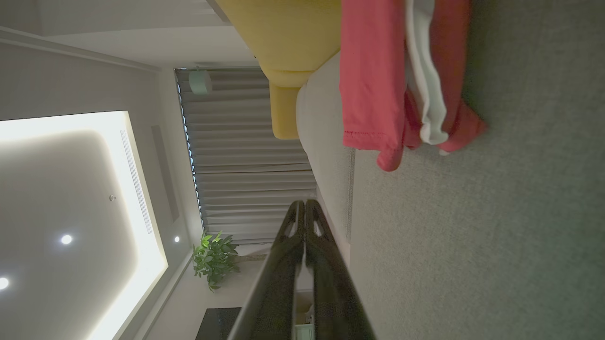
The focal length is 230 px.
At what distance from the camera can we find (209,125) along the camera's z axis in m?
3.564

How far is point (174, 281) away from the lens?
136.88 inches

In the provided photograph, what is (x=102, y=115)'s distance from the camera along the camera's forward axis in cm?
234.3

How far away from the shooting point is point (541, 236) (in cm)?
10.1

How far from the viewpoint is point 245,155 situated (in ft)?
12.312

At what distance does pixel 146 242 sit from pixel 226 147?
5.860 feet

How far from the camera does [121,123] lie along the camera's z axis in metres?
2.674

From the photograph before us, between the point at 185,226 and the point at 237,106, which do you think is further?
the point at 185,226

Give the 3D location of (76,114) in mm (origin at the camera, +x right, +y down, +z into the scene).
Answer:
(-2046, -668, 2024)

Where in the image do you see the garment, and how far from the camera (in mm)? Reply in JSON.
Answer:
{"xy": [378, 80], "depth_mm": 160}

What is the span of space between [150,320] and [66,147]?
2185mm

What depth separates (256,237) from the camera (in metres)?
4.276

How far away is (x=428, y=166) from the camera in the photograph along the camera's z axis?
0.584ft

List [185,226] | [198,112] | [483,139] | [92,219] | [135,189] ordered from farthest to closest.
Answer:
[185,226]
[198,112]
[135,189]
[92,219]
[483,139]

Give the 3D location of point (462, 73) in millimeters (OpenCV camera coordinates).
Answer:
(85, -62, 122)

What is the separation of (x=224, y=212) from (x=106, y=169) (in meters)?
1.852

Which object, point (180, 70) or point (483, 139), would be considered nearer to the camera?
point (483, 139)

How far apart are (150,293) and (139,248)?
0.619 metres
